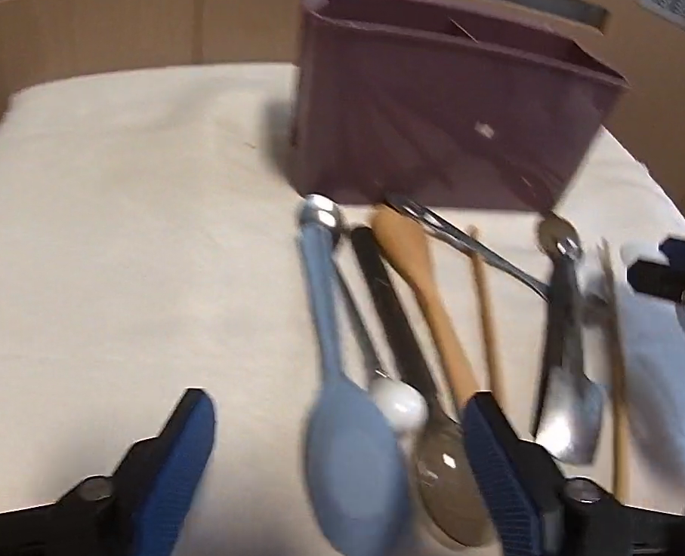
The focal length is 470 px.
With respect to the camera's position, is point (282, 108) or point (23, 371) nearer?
point (23, 371)

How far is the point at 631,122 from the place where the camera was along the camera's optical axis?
54.7cm

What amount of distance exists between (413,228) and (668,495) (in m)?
0.19

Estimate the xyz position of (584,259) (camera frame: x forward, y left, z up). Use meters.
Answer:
(0.263, -0.151, 0.011)

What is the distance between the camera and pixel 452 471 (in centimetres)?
15.5

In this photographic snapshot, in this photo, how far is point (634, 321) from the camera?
0.23 m

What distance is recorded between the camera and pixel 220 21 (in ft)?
1.13

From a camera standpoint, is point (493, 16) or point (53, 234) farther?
point (493, 16)

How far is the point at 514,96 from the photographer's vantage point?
214mm

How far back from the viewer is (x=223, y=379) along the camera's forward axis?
0.572 ft

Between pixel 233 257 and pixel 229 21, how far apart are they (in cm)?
25.1

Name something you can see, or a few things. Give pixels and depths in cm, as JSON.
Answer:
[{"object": "blue spoon", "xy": [355, 472], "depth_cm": 14.4}, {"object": "wooden spoon", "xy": [427, 291], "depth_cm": 21.8}, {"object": "white cloth", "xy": [72, 253], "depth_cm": 20.3}, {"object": "purple two-compartment caddy", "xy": [449, 125], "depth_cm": 22.4}, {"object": "small white-tipped utensil", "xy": [396, 404], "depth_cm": 16.4}]

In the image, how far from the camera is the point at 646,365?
0.692 feet

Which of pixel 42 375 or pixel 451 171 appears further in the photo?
pixel 451 171

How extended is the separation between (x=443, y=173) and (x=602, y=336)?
125 millimetres

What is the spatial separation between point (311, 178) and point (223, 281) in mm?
77

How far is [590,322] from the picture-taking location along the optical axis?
0.23 metres

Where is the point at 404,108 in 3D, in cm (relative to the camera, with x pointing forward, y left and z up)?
(21.3, -3.0, 8.2)
